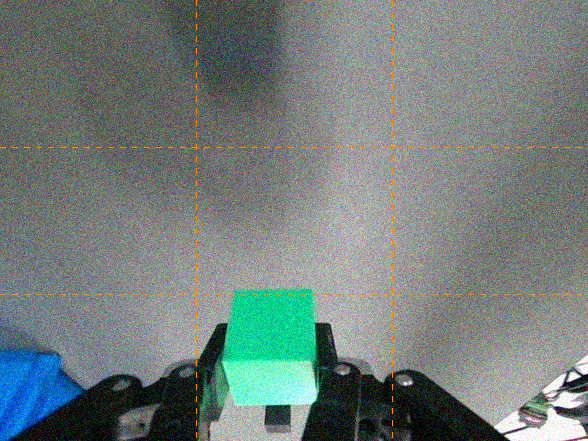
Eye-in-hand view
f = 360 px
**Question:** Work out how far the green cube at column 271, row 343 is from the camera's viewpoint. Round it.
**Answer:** 13 centimeters

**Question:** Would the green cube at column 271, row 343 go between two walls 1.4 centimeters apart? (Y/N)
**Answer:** N

